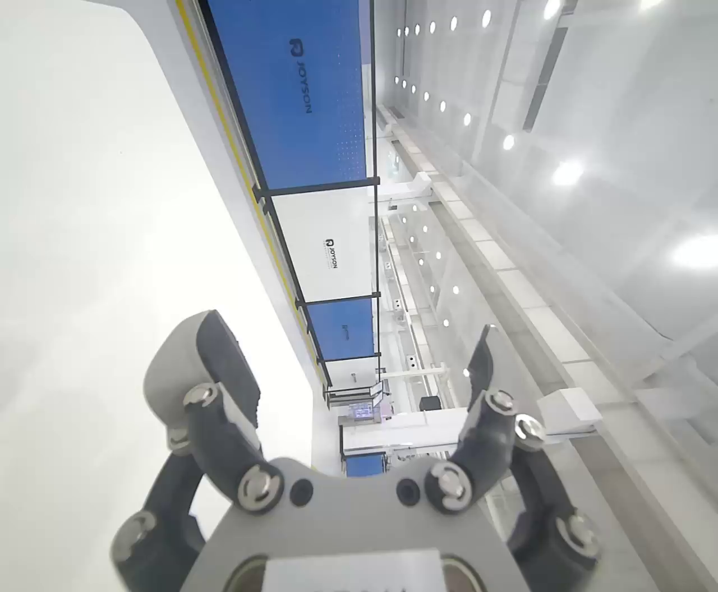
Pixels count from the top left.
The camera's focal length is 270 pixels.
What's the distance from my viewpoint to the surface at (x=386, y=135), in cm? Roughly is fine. Approximately 684 centimetres
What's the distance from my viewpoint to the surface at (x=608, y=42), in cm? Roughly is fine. Approximately 242 centimetres
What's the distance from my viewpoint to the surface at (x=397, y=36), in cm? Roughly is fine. Approximately 659 centimetres
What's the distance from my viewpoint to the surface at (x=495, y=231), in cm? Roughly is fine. Approximately 437 centimetres
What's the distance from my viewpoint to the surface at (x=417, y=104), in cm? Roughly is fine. Approximately 661 centimetres
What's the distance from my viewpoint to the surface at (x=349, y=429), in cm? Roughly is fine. Approximately 393 centimetres
